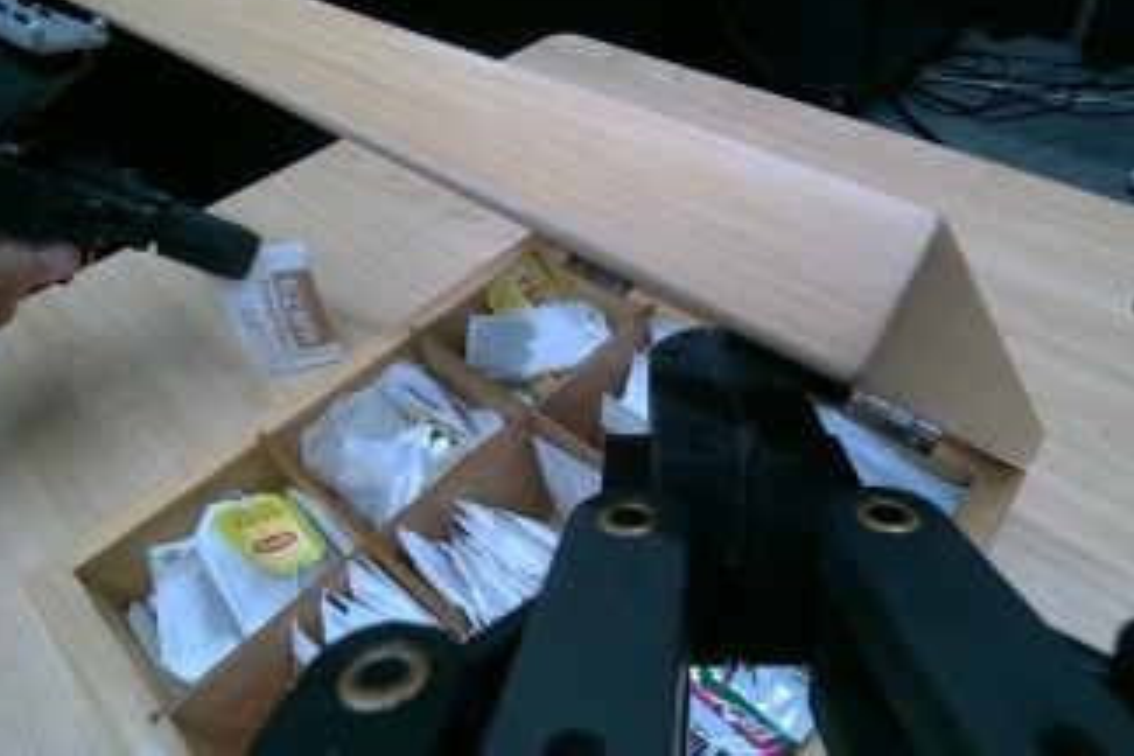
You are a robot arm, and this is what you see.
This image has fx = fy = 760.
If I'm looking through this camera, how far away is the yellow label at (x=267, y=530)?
259 millimeters
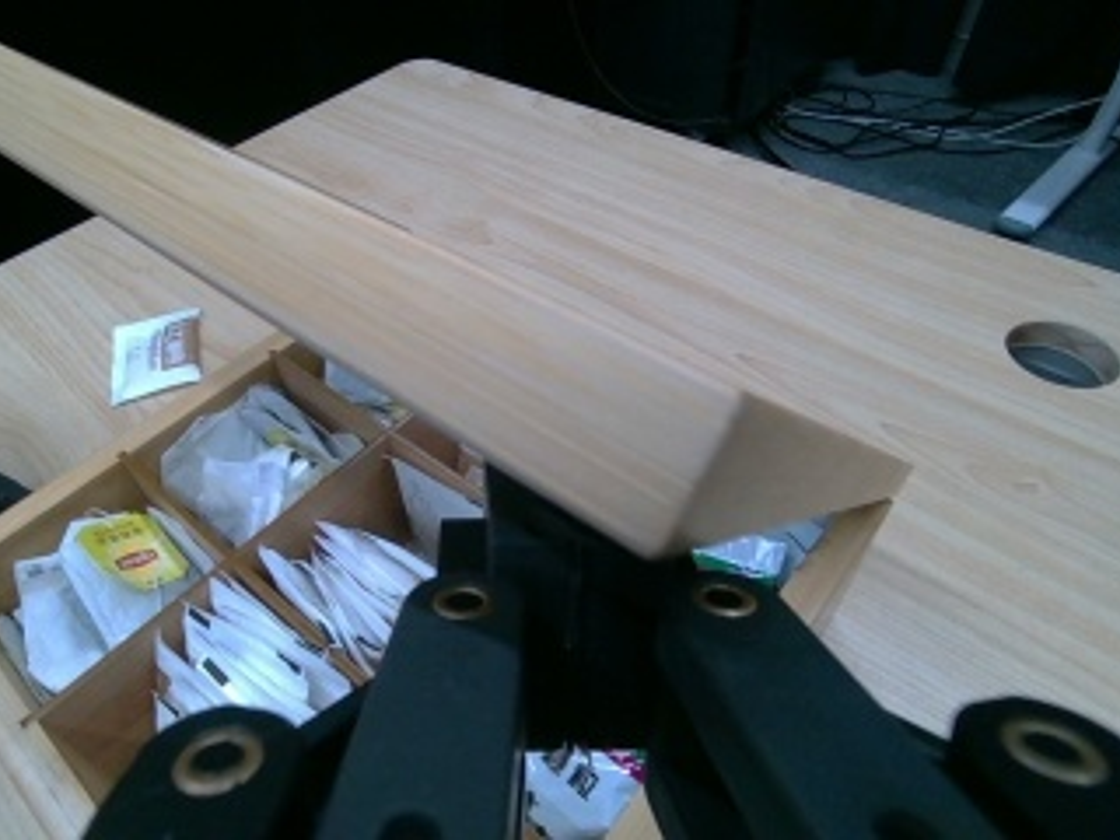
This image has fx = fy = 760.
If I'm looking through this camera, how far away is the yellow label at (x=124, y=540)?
264 millimeters
